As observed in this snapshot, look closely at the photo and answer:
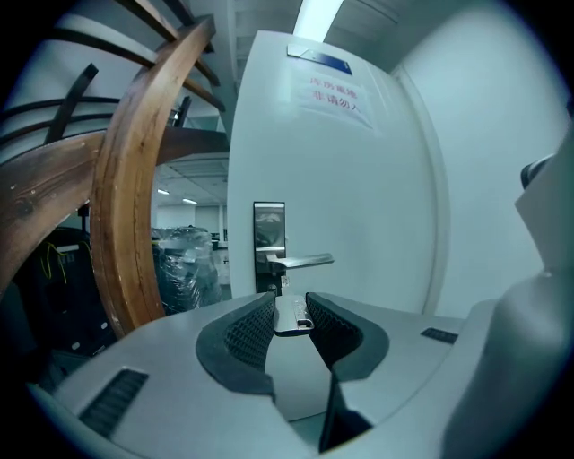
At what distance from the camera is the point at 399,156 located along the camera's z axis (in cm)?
37.3

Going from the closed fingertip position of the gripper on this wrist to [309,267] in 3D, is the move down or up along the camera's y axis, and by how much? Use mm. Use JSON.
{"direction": "down", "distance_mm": 39}

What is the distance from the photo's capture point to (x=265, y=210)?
0.921 ft

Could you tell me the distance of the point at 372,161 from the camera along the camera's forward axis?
34.3 cm

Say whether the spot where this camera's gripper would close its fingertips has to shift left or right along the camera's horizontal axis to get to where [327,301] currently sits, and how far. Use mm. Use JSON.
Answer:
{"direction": "right", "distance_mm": 20}

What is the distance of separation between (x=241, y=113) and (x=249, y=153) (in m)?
0.121

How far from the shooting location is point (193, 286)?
2.311 ft

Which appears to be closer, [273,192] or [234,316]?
[234,316]

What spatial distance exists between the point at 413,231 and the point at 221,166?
2.873 m

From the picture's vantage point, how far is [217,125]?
69.90 inches

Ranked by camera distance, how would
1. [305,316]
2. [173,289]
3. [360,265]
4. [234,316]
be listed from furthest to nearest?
[173,289], [360,265], [305,316], [234,316]

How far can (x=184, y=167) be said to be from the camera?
2.282 metres

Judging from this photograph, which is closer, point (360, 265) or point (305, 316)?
point (305, 316)

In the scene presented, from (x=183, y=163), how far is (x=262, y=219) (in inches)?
121.04

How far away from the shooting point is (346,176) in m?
0.324

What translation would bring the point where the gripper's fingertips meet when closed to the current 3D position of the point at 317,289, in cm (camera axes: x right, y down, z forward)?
(6.6, 9.7, 20.6)

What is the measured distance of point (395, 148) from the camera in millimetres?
368

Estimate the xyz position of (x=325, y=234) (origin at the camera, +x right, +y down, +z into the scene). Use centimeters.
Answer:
(8.8, 1.3, 31.6)

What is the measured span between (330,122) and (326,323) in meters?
0.440

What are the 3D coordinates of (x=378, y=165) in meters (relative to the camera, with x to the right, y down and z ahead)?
(0.279, -0.196, 0.349)

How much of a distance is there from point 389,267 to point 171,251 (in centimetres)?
100.1

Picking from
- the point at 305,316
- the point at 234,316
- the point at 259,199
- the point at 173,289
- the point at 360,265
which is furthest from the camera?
the point at 173,289

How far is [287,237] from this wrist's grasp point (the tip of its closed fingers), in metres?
0.191

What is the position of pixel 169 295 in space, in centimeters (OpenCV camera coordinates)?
(-70.2, 39.3, 59.6)

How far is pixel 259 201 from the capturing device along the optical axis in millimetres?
282

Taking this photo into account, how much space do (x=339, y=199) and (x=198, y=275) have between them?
0.923 m

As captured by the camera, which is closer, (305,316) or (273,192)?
(305,316)
